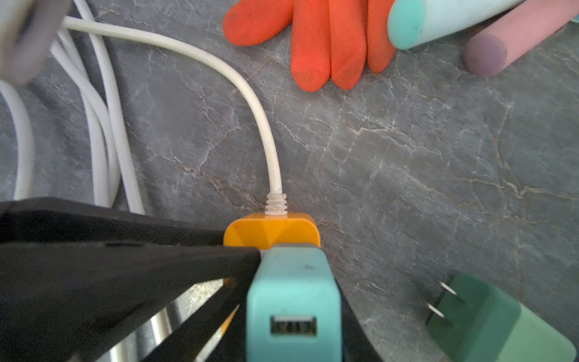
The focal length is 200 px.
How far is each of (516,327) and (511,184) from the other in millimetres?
77

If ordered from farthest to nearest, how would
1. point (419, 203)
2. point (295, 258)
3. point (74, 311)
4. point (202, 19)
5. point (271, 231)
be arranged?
point (202, 19) > point (419, 203) > point (271, 231) > point (295, 258) > point (74, 311)

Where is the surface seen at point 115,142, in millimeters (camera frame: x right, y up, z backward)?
(-119, 20, -136)

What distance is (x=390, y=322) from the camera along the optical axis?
0.405ft

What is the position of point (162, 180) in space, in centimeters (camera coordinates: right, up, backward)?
(-8.9, -0.4, -13.9)

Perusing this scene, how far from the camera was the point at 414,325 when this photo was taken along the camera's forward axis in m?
0.123

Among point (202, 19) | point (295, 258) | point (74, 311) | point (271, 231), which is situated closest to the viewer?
point (74, 311)

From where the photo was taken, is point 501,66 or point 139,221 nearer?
point 139,221

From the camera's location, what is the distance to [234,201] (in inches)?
5.33

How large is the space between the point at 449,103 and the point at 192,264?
0.560 ft

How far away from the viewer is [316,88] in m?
0.133

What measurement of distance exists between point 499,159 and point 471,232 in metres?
0.048

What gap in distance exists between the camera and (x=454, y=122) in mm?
134

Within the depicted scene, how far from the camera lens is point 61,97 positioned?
15.0 cm

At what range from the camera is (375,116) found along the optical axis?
0.137 m

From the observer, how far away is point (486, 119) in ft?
0.438

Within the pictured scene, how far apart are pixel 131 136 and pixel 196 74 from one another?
2.43 inches

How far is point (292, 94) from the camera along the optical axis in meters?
0.141

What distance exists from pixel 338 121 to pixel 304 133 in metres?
0.024

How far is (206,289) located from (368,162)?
0.130 m

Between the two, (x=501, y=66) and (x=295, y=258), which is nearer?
(x=295, y=258)

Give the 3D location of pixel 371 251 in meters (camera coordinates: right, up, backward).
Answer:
(0.050, -0.045, -0.128)
